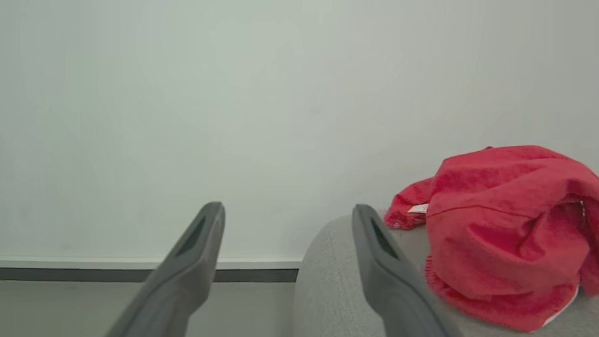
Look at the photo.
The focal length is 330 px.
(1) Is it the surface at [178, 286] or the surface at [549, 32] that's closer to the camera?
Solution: the surface at [178, 286]
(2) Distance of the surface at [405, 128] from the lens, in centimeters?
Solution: 67.3 cm
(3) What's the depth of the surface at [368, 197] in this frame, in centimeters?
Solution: 72.6 cm
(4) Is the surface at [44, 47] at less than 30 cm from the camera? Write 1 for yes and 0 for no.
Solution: 0
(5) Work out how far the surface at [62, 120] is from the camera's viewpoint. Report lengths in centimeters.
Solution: 62.5 cm
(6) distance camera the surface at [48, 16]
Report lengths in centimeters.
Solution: 56.0 cm
